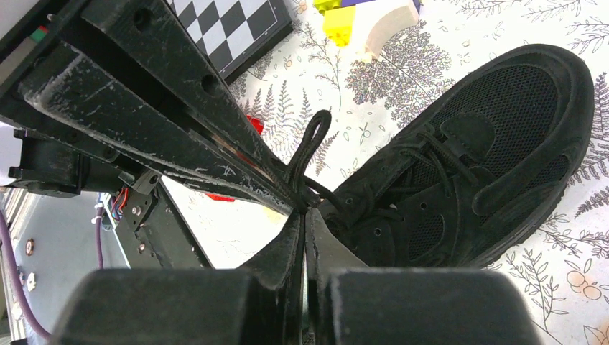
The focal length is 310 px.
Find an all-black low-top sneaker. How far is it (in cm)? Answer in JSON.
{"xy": [453, 193], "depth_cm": 17.4}
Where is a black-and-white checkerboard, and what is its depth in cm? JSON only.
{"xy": [235, 28], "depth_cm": 37.6}
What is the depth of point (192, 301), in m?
0.032
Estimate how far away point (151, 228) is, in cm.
45.0
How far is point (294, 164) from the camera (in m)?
0.149
